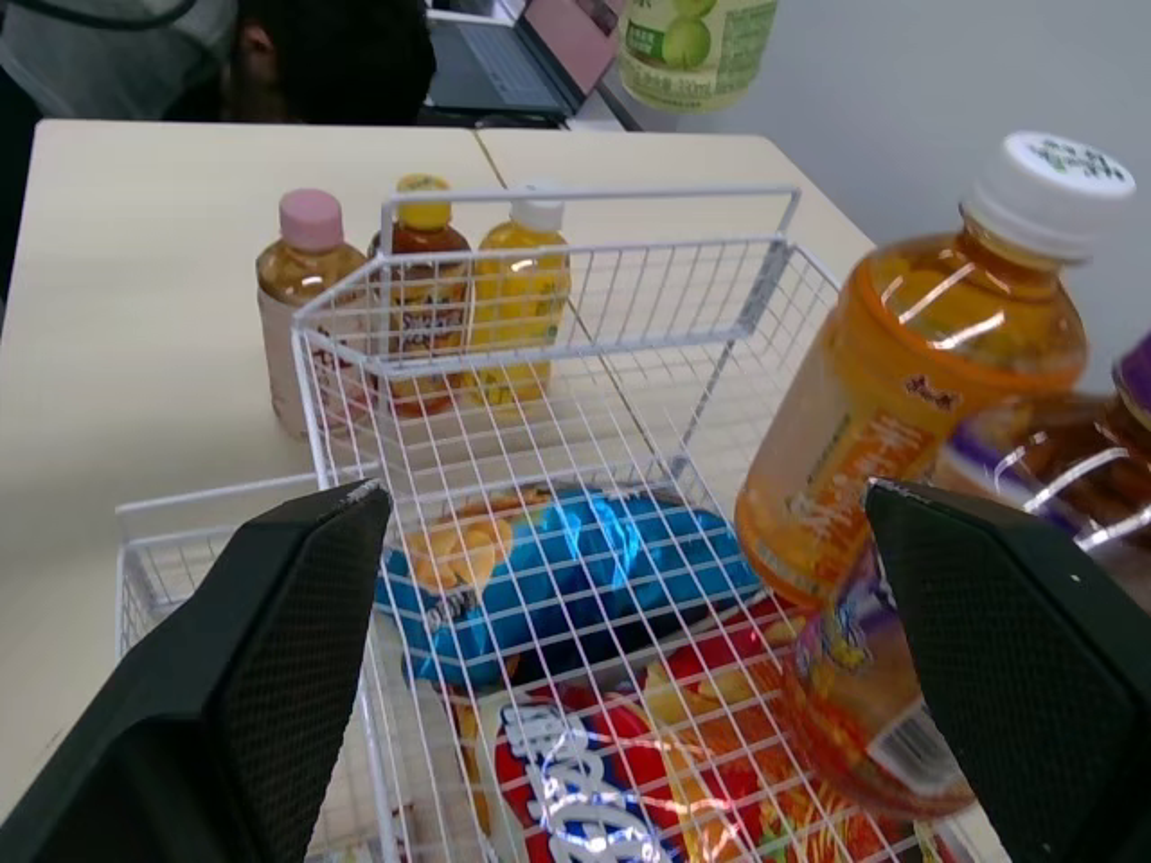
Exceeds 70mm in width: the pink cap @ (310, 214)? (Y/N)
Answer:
N
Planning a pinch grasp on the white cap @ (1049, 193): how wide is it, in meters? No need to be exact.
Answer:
Just about 0.03m.
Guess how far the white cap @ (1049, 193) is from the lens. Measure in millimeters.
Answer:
Maybe 161mm.
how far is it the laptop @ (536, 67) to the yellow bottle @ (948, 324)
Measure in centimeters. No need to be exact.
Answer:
127cm
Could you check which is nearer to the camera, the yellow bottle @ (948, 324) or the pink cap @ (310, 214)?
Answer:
Should be the yellow bottle.
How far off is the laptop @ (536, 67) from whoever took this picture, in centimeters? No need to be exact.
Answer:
Estimated at 126cm.
